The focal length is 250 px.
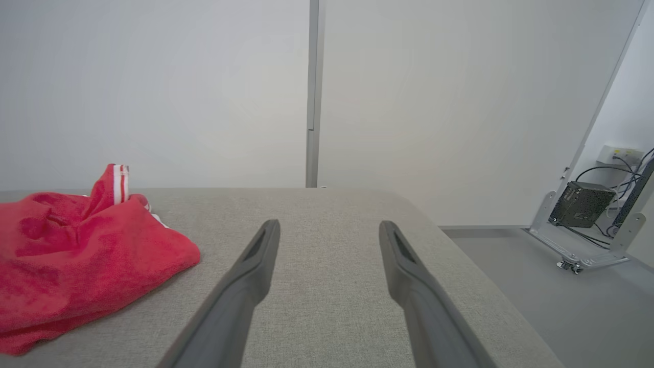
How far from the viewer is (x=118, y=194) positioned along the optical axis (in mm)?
288

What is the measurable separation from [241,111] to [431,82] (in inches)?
20.49

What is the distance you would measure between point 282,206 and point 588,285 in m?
0.984

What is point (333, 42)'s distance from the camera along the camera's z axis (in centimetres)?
62.6

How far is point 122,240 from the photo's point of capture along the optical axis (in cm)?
23.4

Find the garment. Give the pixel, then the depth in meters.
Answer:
(72,255), 0.211 meters

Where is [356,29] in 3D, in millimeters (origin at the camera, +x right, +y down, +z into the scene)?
(78, -382, 621)

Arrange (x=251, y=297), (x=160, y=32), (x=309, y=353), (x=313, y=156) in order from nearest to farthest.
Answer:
(x=251, y=297) → (x=309, y=353) → (x=160, y=32) → (x=313, y=156)

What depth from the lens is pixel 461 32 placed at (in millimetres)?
648

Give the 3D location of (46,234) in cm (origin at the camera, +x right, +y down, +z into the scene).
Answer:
(-26.0, 4.8, 22.1)

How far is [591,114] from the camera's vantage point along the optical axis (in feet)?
2.571

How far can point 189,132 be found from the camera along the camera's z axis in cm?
64.4

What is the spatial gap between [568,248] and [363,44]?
105.6cm

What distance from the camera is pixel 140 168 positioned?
662 mm

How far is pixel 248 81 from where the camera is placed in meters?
0.617

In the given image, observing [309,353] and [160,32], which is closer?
[309,353]

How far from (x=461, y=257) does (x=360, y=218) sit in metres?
0.161

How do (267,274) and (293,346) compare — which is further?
(293,346)
